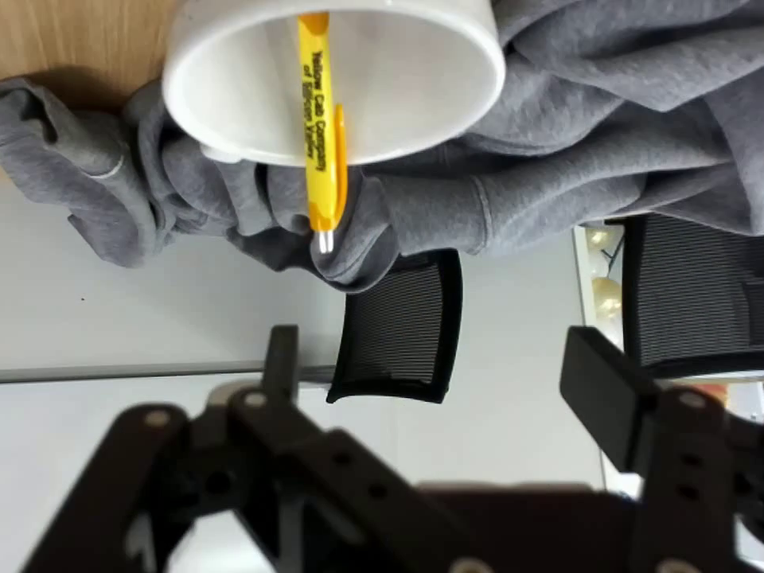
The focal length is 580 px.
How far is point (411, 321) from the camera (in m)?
1.177
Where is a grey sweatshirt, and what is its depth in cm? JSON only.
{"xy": [647, 72], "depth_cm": 21.3}
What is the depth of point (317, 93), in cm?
18.0
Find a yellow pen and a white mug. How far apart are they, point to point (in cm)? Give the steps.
Yellow pen: pixel (321, 114), depth ≈ 18.4 cm
White mug: pixel (417, 58), depth ≈ 18.7 cm
Difference in the image plane ≈ 3.6 cm
Depth difference = 18.7 - 18.4 = 0.3 cm
Total distance = √(difference in the image plane² + depth difference²) = √(3.6² + 0.3²) = 3.6 cm
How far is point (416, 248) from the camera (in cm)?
29.4
